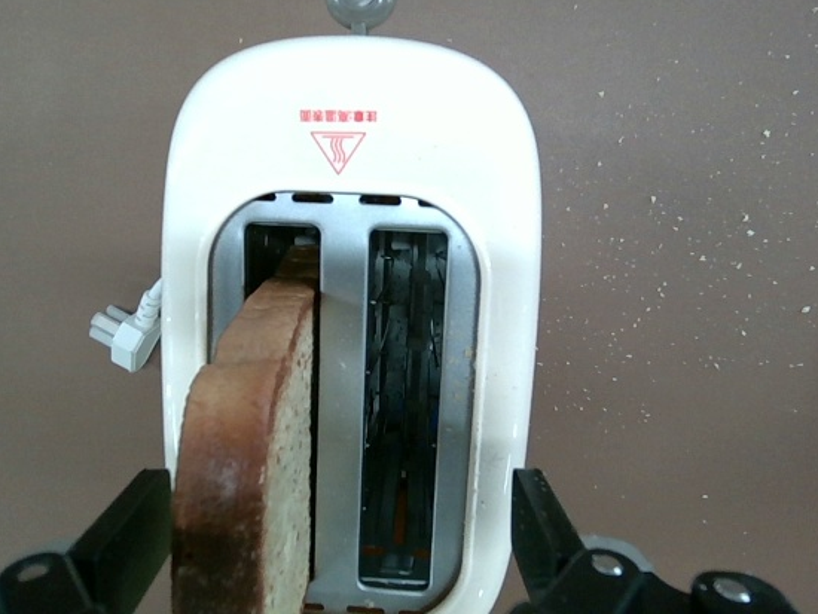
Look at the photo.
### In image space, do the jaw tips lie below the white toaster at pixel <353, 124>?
yes

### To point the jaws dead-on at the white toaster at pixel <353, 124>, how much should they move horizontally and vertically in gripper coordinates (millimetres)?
2 mm right, then 103 mm up

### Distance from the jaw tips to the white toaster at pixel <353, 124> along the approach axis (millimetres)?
22 mm

